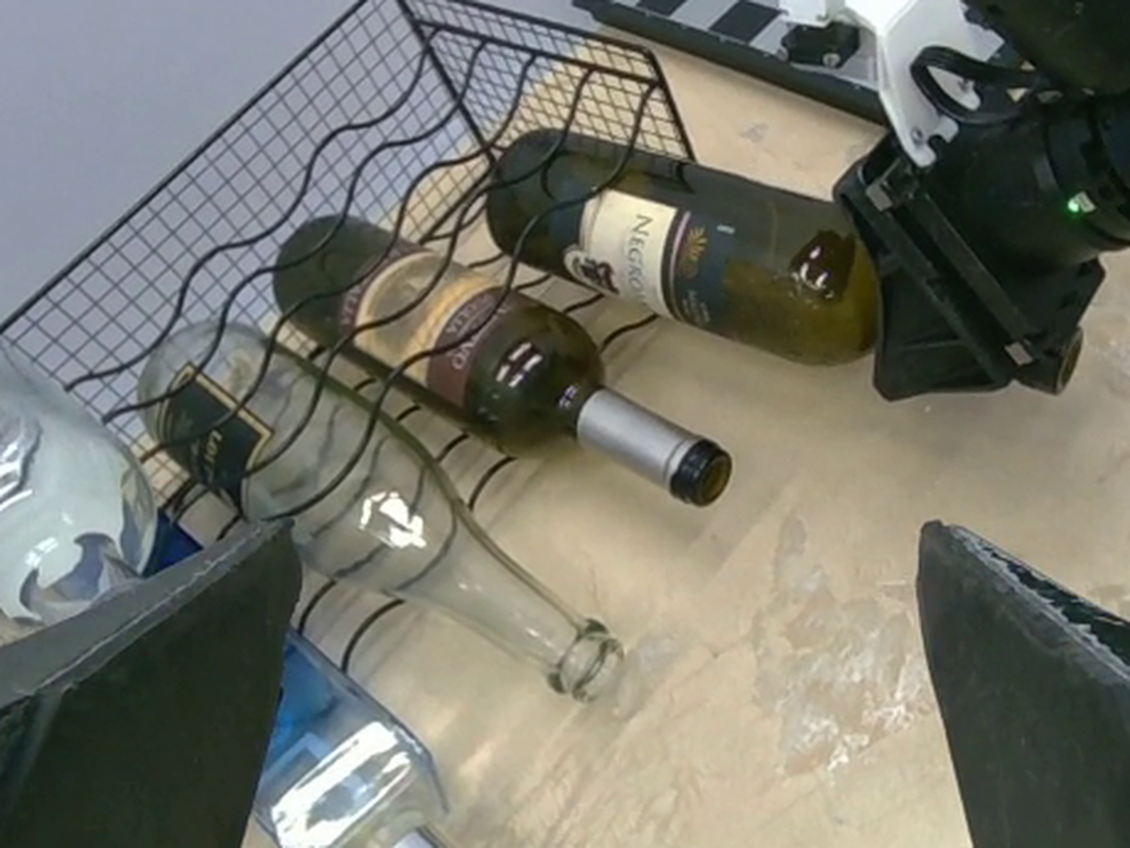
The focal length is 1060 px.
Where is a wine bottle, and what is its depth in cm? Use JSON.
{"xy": [266, 428], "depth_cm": 49.5}
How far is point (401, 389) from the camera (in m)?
0.534
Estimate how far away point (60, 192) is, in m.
0.585
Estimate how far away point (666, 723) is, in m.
0.448
